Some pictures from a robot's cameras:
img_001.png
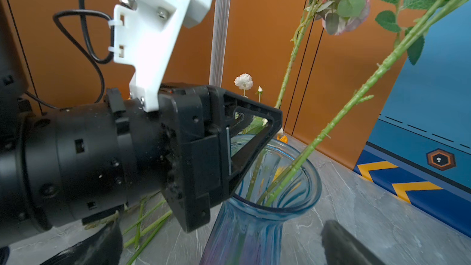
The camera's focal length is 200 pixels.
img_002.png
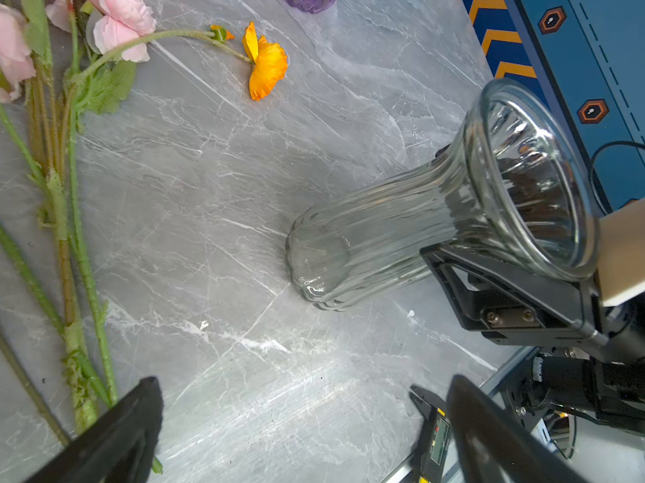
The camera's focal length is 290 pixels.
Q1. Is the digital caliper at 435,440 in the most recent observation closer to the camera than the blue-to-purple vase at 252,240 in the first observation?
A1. no

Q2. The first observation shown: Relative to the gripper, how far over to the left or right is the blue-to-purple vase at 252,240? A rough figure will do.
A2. 30 mm right

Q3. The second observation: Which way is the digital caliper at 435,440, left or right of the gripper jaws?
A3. right

